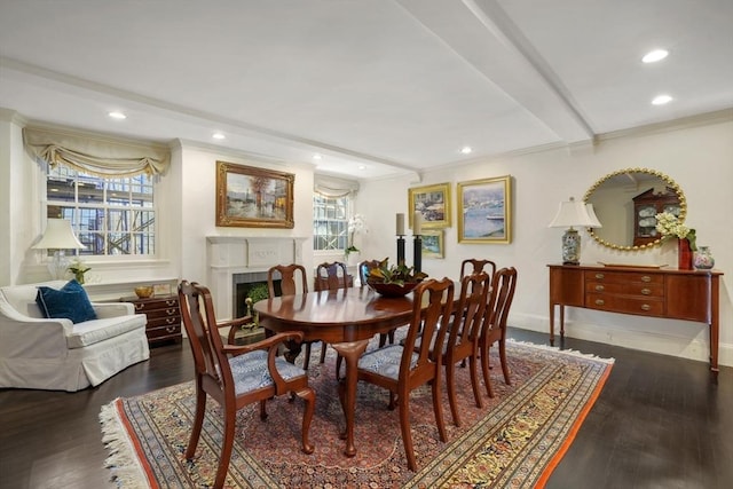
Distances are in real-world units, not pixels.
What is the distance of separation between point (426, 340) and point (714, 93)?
336 cm

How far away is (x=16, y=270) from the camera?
3.48 meters

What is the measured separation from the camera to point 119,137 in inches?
164

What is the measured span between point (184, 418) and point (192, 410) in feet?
0.35

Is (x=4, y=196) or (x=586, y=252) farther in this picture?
(x=586, y=252)

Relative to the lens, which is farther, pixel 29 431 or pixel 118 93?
pixel 118 93

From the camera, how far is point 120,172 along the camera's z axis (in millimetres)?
4168

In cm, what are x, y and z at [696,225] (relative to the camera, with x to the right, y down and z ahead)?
(338, -20, 358)

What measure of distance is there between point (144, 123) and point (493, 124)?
3.73m

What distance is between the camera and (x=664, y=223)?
11.9ft

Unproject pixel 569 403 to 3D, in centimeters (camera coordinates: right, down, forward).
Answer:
(149, 117, 257)

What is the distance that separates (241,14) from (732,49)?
3.11 m

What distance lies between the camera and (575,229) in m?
4.36

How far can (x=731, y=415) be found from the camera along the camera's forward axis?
94.7 inches

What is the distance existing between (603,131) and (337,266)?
134 inches

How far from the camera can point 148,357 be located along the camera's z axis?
353 centimetres

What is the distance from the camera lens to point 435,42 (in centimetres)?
222

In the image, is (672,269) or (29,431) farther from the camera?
(672,269)

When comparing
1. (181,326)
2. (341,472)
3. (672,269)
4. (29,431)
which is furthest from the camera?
(181,326)

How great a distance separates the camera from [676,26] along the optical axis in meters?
2.06

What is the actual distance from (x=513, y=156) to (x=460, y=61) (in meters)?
2.84

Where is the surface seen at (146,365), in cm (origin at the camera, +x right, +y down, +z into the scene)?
(-211, 116, 336)

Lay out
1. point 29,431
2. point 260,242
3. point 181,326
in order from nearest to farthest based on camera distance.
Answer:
point 29,431 → point 181,326 → point 260,242
